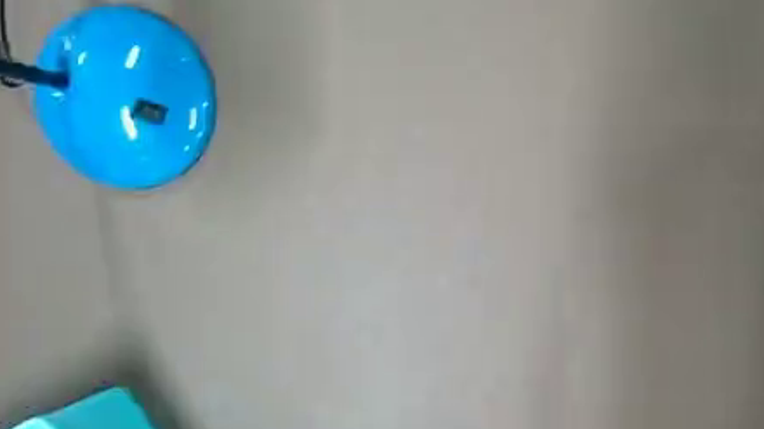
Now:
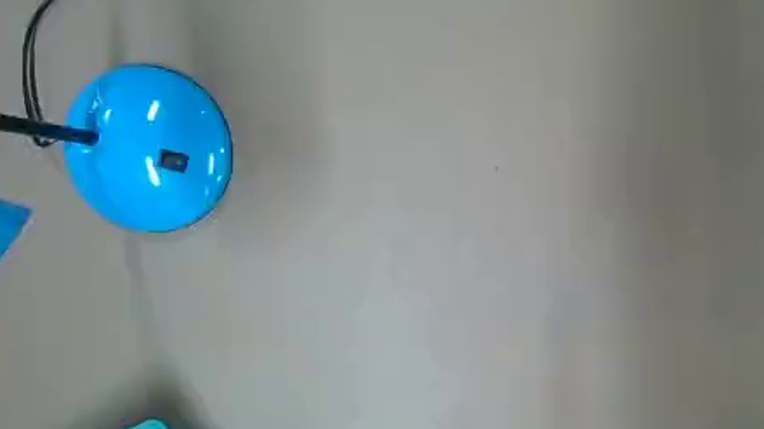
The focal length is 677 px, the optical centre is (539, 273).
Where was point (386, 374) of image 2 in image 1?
[368, 352]
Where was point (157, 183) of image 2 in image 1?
[132, 135]
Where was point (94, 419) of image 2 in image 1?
[54, 384]
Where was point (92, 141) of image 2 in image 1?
[64, 85]
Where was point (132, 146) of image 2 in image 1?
[107, 94]
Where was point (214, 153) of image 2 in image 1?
[196, 107]
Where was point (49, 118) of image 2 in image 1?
[18, 58]
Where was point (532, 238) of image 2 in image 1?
[531, 217]
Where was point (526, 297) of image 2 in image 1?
[522, 279]
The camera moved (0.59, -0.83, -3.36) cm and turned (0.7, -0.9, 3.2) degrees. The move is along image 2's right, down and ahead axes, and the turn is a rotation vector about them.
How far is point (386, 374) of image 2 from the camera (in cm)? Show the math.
In image 1: (368, 352)
Lens distortion: small
Corrected for the turn = (368, 352) rotated by (-0.7, 0.9, -3.2) degrees = (384, 369)
Parallax in y = 369 - 374 = -5 px, too small to triangulate
Depth by eye: about 61.3 cm
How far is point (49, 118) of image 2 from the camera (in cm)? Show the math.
In image 1: (18, 58)
Lens distortion: small
Corrected for the turn = (18, 58) rotated by (-0.7, 0.9, -3.2) degrees = (26, 98)
Parallax in x = 26 - 49 = -23 px
Pixels from centre = 26 - 539 = -513 px
Depth = (focal length * move right - pixels from centre * move ahead) / parallax = (677 * 0.59 - (-513) * (-3.36)) / (-23) = (399.43 - 1723.68) / (-23) = -1324.25 / (-23) = 57.6 cm
